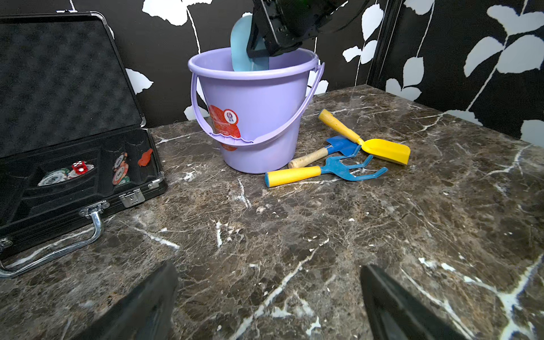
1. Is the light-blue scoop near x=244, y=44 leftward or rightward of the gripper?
Left.
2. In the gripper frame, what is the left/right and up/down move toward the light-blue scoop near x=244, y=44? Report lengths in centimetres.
The gripper should go 3.5 centimetres left and 11.0 centimetres up.
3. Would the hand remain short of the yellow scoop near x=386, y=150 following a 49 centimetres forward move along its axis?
no
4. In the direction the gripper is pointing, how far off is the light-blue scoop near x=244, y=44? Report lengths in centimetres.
28.1 centimetres more.
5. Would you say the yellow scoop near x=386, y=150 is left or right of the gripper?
My answer: right.
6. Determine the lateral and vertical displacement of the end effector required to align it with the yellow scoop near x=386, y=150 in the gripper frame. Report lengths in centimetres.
The alignment correction needed for the yellow scoop near x=386, y=150 in the end effector's frame is 24.4 centimetres right and 6.5 centimetres down.
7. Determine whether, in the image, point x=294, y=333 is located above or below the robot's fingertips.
In the image, point x=294, y=333 is below the robot's fingertips.
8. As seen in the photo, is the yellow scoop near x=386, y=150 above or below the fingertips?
In the photo, the yellow scoop near x=386, y=150 is above the fingertips.
